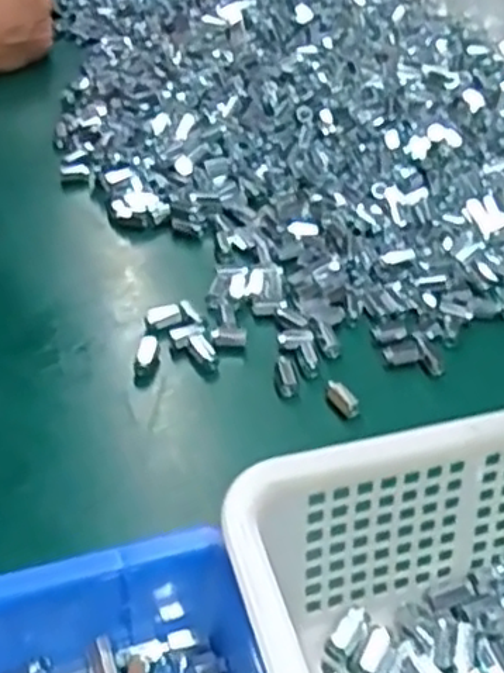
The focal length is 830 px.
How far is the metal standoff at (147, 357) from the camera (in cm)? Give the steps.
Opposite edges: (151, 334), (143, 376)
Real span ≈ 2.6 cm
Span in the image = sqrt((151 - 143)^2 + (376 - 334)^2) = 43 px
Distance from the camera = focal length * real span / span in the image = 830 * 2.6 / 43 = 50.2 cm
